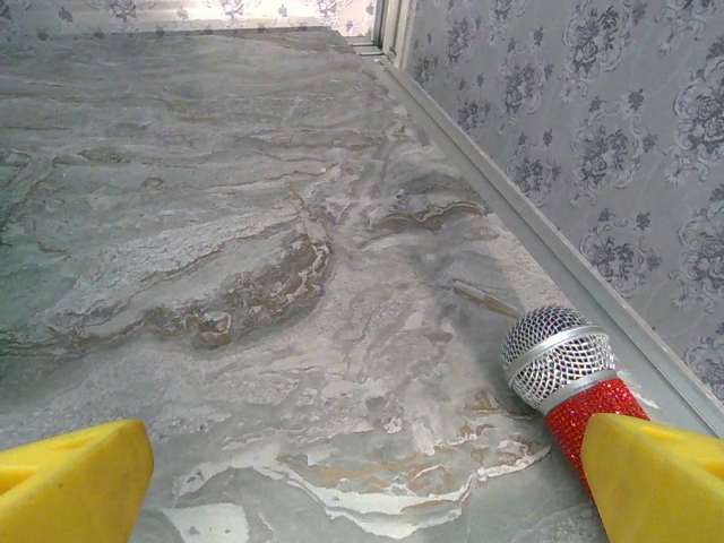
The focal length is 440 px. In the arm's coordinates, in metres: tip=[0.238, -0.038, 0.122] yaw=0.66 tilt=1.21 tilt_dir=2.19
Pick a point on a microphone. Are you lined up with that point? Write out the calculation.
Microphone: at (560, 362)
Going straight down, the gripper lands: below the picture
Error right in the picture ≈ 0.093 m
Error up in the picture ≈ 0.066 m
Picture right, in the arm's axes = (cos(yaw), sin(yaw)) = (cos(0.66), sin(0.66)) = (0.790, 0.613)
Picture up, in the arm's axes = (-sin(yaw), cos(yaw)) = (-0.613, 0.790)
Move = error right × picture right + error up × picture up = 0.093 × (0.790, 0.613) + 0.066 × (-0.613, 0.790) = (0.033, 0.109) m
Goal = tip + move = (0.238, -0.038) + (0.033, 0.109) = (0.271, 0.071) m
Length of the move = √(0.033² + 0.109²) = 0.114 m
Lined up (within 0.02 m)? 0.114 ≥ 0.02, so no
